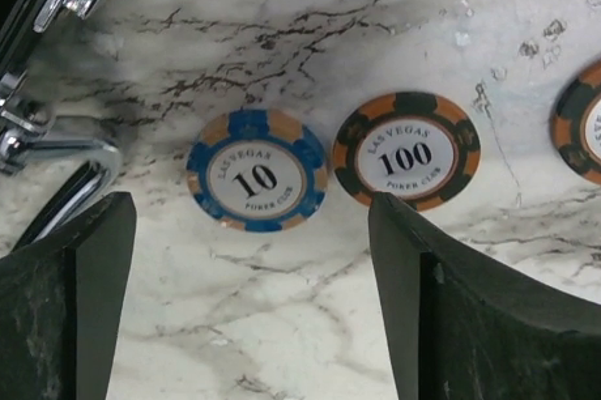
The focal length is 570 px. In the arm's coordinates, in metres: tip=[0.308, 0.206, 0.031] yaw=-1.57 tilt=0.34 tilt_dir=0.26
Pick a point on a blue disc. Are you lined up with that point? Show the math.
Blue disc: pixel (256, 165)
Where the gripper would land: (260, 172)
Gap right in the picture ≈ -0.001 m
Gap up in the picture ≈ 0.002 m
Picture right, in the arm's axes = (cos(yaw), sin(yaw)) = (cos(-1.57), sin(-1.57)) = (0.001, -1.000)
Picture up, in the arm's axes = (-sin(yaw), cos(yaw)) = (1.000, 0.001)
Move = gap right × picture right + gap up × picture up = -0.001 × (0.001, -1.000) + 0.002 × (1.000, 0.001) = (0.002, 0.001) m
New position = tip + move = (0.308, 0.206) + (0.002, 0.001) = (0.310, 0.207) m
Distance to move = √(0.002² + 0.001²) = 0.002 m
Lined up (within 0.02 m)? 0.002 < 0.02, so yes
